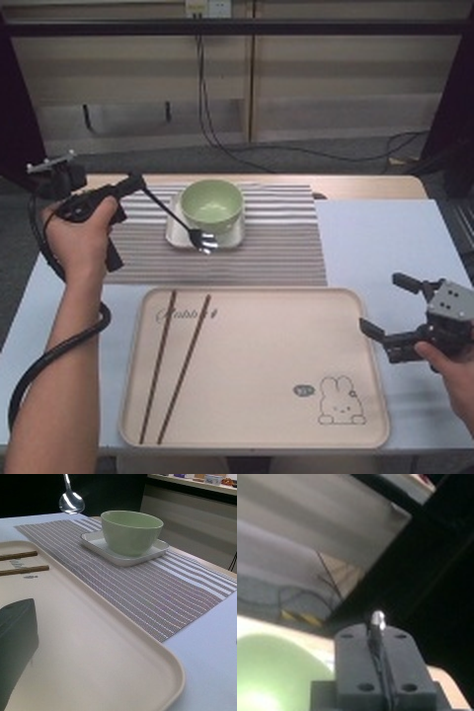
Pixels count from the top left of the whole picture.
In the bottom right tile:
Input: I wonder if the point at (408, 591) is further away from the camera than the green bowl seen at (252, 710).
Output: yes
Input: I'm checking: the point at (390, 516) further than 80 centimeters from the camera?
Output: yes
